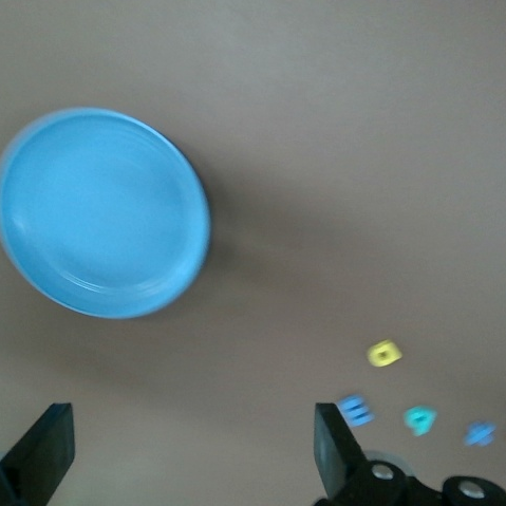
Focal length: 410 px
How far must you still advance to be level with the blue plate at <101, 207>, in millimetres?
Roughly 234mm.
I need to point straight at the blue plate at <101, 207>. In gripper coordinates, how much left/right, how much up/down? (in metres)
Move 0.104m left and 0.089m up.
